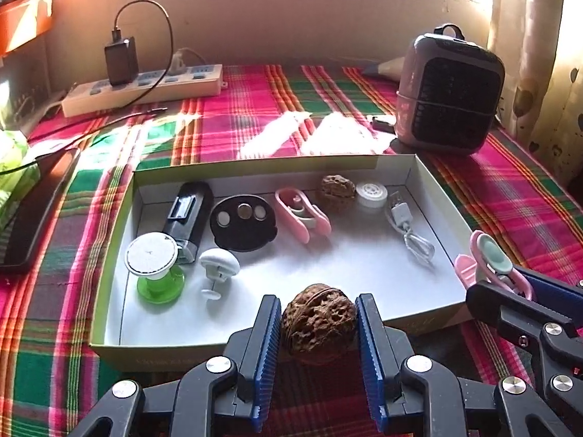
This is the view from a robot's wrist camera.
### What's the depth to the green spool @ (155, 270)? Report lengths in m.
Approx. 0.160 m.

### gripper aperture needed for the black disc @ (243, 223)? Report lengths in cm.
Approx. 4.6 cm.

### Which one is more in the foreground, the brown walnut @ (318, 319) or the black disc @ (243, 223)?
The brown walnut.

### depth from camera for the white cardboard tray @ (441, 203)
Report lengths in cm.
Approx. 23.9 cm.

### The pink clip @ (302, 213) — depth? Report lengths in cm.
Approx. 23.3 cm.

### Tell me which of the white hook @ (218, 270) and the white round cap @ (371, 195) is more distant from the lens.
The white round cap.

